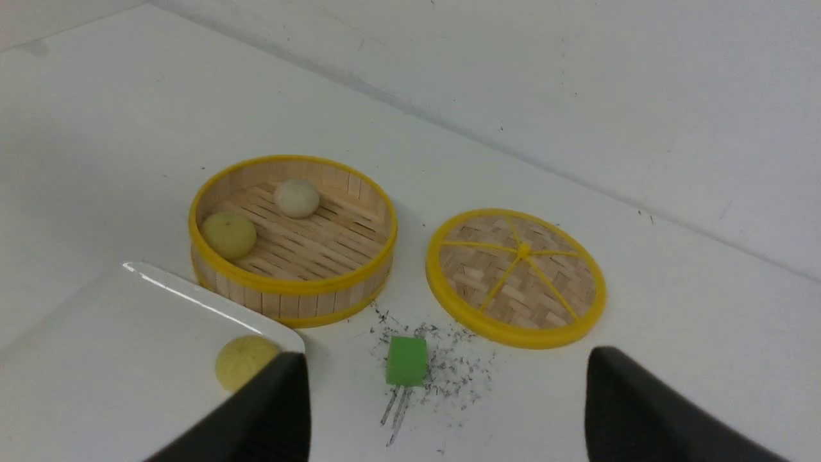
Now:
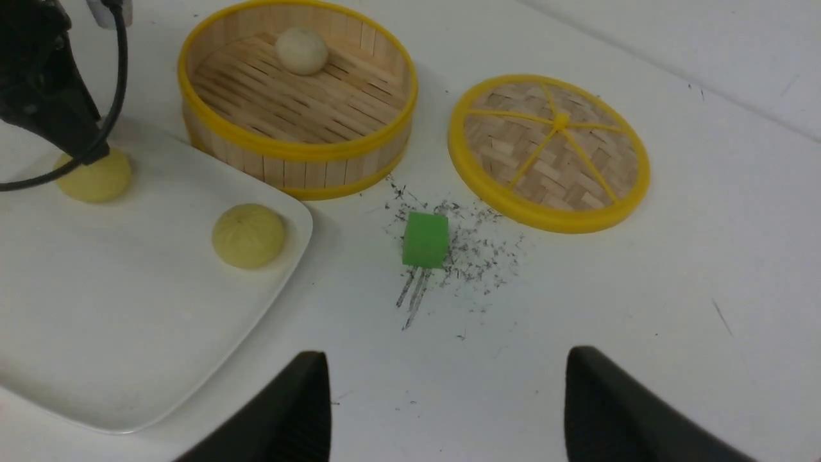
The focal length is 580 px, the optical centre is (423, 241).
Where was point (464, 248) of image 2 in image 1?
[442, 366]
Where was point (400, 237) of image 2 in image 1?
[384, 359]
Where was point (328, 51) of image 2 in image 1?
[320, 196]
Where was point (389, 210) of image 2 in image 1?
[373, 334]
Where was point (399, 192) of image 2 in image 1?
[382, 317]
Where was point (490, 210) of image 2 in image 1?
[465, 331]
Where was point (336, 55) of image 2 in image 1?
[326, 199]
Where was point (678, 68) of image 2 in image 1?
[627, 196]
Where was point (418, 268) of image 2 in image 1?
[400, 387]
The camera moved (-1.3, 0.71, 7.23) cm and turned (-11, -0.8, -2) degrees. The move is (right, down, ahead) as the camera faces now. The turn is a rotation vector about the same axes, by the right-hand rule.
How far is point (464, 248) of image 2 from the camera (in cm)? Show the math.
In image 1: (442, 366)
Lens distortion: small
With the camera's turn undone = (442, 366) rotated by (11, 0.8, 2) degrees = (447, 254)
Disparity in x = 447 - 464 = -17 px
Pixels from centre = 447 - 423 = 24 px
Depth = (focal length · move right - pixels from centre · move ahead) / disparity = (580 · (-1.3) - 24 · 7.23) / (-17) = (-754 - 173.52) / (-17) = -927.52 / (-17) = 54.6 cm
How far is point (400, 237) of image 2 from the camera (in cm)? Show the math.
In image 1: (384, 359)
Lens distortion: small
With the camera's turn undone = (384, 359) rotated by (11, 0.8, 2) degrees = (391, 245)
Disparity in x = 391 - 400 = -9 px, too small to triangulate
Estimated depth ≈ 53.4 cm
